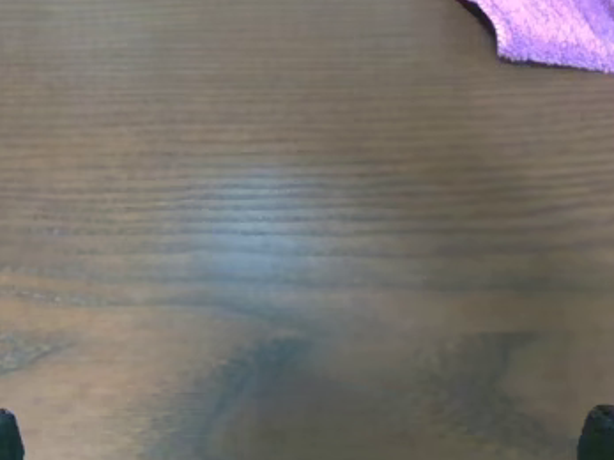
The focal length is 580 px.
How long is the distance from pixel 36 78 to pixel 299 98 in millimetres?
114

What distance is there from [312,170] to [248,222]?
0.034 meters

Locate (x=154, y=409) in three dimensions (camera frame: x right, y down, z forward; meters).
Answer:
(-0.049, 0.058, 0.182)

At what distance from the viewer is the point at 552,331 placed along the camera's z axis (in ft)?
0.670

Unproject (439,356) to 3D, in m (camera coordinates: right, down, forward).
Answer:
(0.045, 0.043, 0.197)

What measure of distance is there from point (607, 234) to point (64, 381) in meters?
0.206

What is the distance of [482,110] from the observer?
0.826ft

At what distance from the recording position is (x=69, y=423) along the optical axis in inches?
6.99

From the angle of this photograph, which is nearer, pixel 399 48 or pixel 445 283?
pixel 445 283

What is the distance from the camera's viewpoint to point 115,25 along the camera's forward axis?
262 millimetres

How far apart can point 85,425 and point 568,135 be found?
0.722 feet

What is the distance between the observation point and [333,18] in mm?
273

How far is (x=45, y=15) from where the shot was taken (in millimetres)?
263

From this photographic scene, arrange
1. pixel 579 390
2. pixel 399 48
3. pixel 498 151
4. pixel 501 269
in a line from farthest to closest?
pixel 399 48 > pixel 498 151 > pixel 501 269 > pixel 579 390

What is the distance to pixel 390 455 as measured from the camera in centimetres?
18.0

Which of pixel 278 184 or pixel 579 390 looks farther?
pixel 278 184

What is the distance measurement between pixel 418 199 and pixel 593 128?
0.089m

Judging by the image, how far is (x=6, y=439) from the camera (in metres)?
0.091

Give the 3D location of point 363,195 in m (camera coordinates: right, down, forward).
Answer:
(0.022, -0.013, 0.226)

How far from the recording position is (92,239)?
0.209m

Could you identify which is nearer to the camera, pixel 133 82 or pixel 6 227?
pixel 6 227

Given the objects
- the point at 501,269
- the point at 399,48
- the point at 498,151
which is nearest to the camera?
the point at 501,269

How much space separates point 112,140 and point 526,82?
7.18 inches
